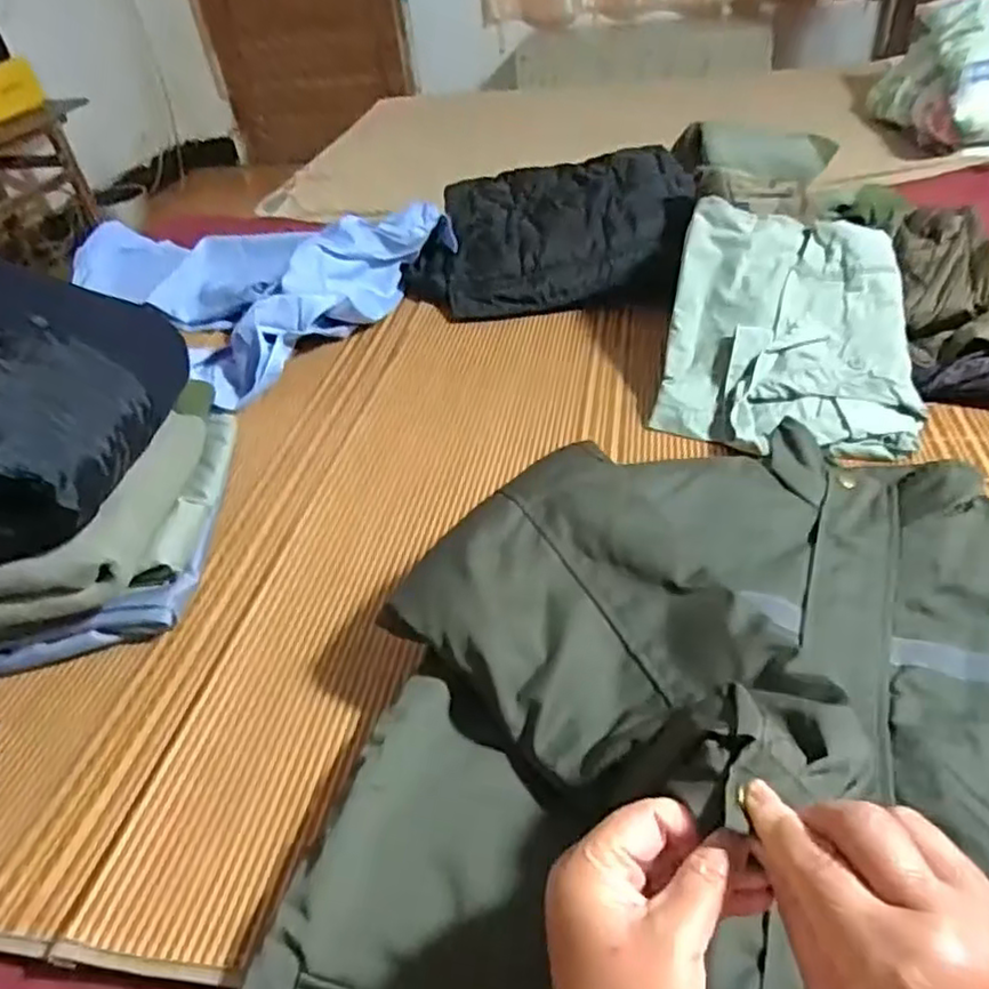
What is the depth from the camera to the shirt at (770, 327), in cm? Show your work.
Edge pixels: (651, 410), (927, 412)
True span parallel to the image plane ≈ 30.0 cm
Apparent span = √((927 - 651)² + (412 - 410)²) = 276 px
Focal length ≈ 750 px
Distance from the camera = focal length × true span / apparent span = 750 × 30.0 / 276 = 81.5 cm
